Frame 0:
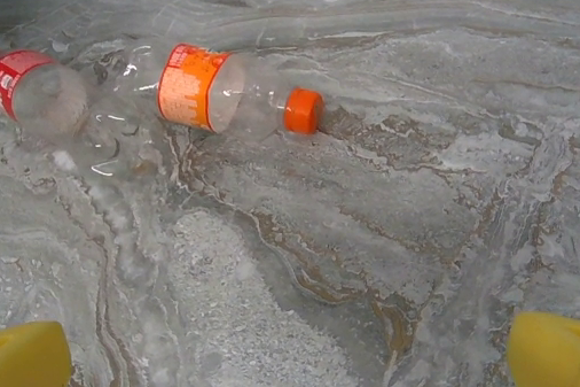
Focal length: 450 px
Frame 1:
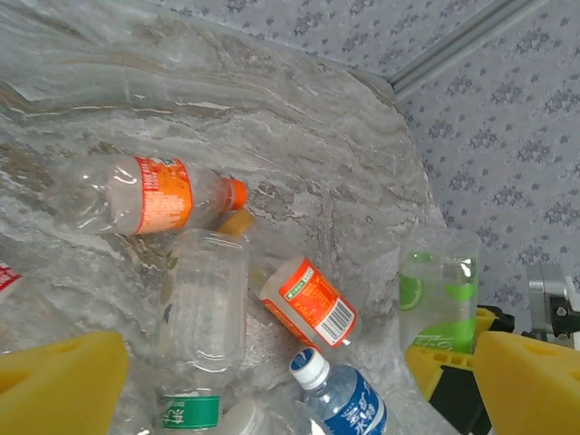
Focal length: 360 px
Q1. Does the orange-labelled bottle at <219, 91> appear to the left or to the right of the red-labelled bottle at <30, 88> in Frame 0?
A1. right

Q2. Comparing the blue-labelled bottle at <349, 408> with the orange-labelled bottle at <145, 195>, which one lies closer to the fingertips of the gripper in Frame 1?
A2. orange-labelled bottle

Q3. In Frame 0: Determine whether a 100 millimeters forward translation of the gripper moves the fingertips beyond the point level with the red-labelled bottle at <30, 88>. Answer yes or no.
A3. No.

